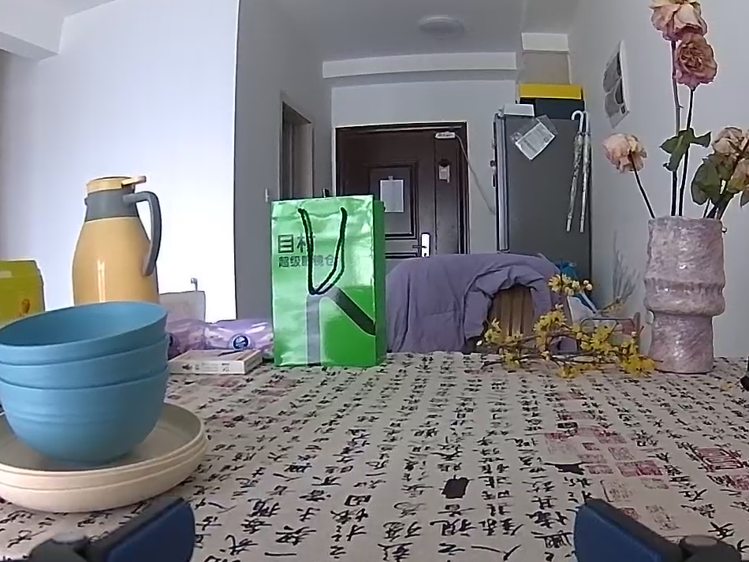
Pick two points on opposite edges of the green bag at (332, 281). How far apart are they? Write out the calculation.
Real span ≈ 18.5 cm
Edge pixels: (272, 283), (384, 280)
Span in the image = √((384 − 272)² + (283 − 280)²) = 112 px
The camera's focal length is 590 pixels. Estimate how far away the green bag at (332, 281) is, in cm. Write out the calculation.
Depth = focal length × real span / span in the image = 590 × 18.5 / 112 = 97.5 cm
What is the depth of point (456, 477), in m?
0.45
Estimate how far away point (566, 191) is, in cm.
329.1
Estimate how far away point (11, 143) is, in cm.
323.0
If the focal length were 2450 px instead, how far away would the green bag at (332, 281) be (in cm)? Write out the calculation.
Depth = focal length × real span / span in the image = 2450 × 18.5 / 112 = 404.7 cm
